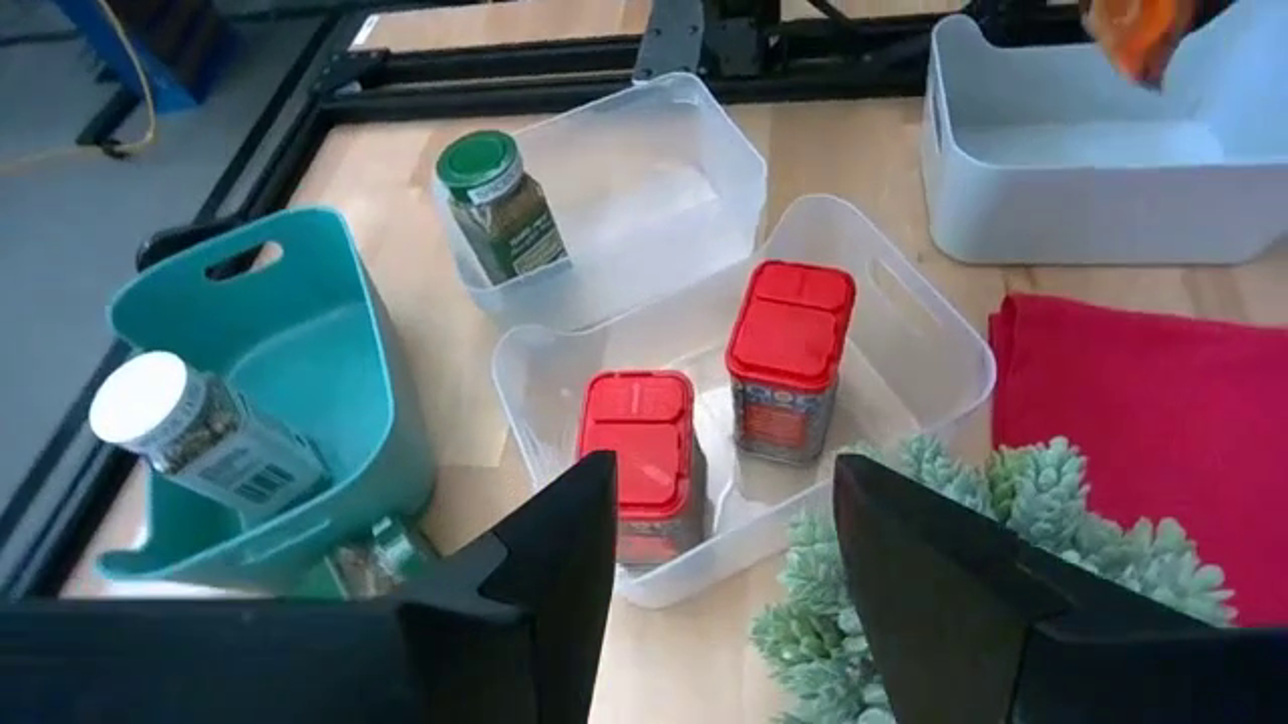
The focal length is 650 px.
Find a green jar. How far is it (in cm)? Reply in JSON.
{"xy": [496, 202], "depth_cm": 34.5}
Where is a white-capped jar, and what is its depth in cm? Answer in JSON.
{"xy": [186, 427], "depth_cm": 29.2}
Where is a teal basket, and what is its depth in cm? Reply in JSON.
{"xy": [331, 344], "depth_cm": 43.2}
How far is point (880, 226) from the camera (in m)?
0.418
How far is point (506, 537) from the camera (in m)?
0.073
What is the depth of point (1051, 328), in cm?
34.2
